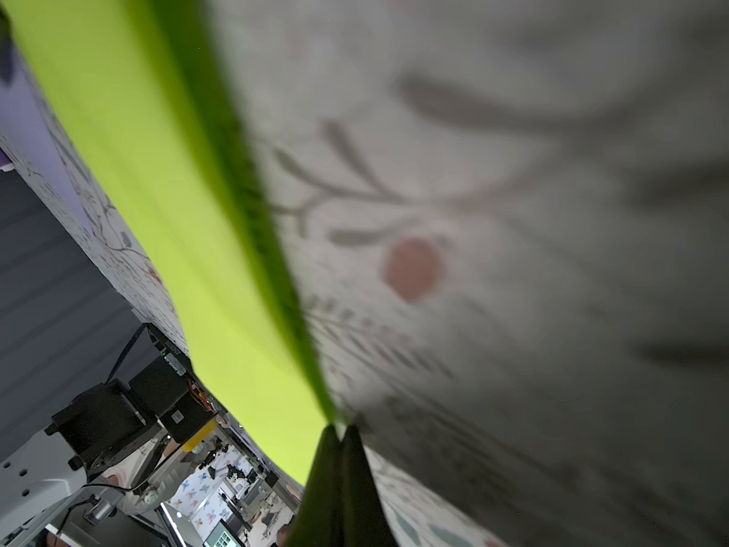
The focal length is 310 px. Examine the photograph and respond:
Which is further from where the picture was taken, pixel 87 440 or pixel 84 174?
pixel 87 440

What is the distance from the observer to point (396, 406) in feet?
0.220

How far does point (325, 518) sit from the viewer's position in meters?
0.062

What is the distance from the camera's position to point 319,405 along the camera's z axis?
0.092m

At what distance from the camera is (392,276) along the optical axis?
0.042m

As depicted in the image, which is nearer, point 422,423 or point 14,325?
point 422,423

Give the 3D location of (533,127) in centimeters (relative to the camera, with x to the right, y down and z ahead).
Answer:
(1.2, -1.0, 2.3)

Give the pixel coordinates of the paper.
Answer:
(147,198)

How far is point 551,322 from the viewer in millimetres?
32

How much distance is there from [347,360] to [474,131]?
0.174ft

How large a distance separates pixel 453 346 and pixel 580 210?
0.024 m

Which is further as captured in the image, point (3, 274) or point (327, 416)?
point (3, 274)

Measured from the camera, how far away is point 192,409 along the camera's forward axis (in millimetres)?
429

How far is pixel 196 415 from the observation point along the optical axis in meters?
0.436

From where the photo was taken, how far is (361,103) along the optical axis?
0.030 meters

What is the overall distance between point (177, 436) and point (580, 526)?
19.89 inches

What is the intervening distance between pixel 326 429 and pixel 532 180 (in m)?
0.086

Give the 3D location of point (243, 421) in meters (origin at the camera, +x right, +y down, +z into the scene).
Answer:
(-0.070, 0.080, 0.174)
